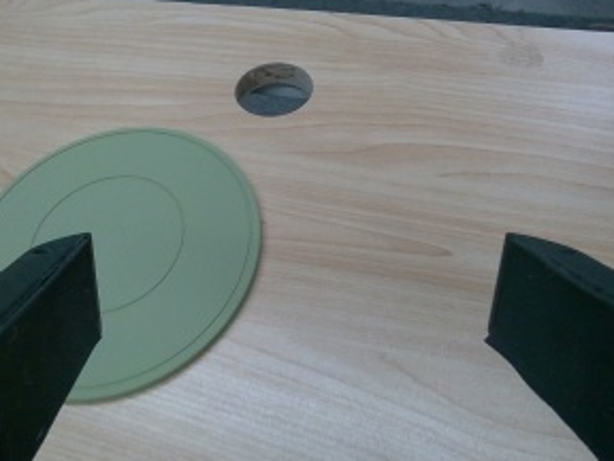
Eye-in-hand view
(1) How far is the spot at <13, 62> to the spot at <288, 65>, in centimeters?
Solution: Close to 20.7 centimeters.
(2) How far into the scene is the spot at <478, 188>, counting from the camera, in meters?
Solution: The camera is 0.251 meters from the spot at <478, 188>.
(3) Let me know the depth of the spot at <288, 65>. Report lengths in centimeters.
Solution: The spot at <288, 65> sits about 30.8 centimeters away.
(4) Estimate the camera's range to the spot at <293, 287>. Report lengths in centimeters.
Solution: 22.2 centimeters or so.
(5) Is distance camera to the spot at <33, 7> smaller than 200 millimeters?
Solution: no
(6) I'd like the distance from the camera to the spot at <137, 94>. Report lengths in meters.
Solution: Somewhere near 0.297 meters.
